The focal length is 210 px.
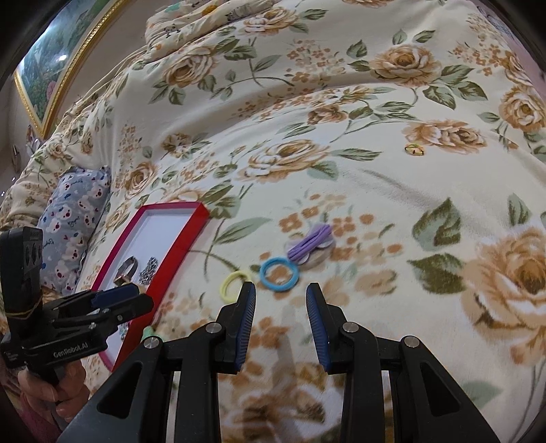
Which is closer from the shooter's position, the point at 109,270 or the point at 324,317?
the point at 324,317

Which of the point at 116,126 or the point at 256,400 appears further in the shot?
the point at 116,126

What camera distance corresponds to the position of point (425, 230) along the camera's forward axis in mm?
164

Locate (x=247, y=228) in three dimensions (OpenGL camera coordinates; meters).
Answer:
(-0.037, 0.006, -0.266)

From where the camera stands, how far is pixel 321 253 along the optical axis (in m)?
0.198

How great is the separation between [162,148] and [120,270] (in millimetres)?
422

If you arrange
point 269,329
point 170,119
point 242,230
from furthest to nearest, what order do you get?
point 170,119 → point 242,230 → point 269,329

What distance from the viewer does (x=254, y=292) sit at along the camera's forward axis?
117 millimetres

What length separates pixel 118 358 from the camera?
170 mm

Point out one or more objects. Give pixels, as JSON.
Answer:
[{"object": "yellow hair tie", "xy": [232, 281]}, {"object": "purple hair tie", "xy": [309, 247]}, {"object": "blue hair tie", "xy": [278, 274]}, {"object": "patterned blue pillow", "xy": [75, 218]}]

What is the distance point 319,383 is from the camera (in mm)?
118

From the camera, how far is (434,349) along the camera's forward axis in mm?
98

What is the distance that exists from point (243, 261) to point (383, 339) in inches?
7.20

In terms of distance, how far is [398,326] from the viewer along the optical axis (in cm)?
12.3

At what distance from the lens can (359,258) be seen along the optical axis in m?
0.177

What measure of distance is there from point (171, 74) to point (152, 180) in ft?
1.127

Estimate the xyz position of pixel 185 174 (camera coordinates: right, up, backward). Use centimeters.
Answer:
(-23.2, 14.9, -48.2)

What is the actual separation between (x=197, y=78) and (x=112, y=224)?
1.803 feet
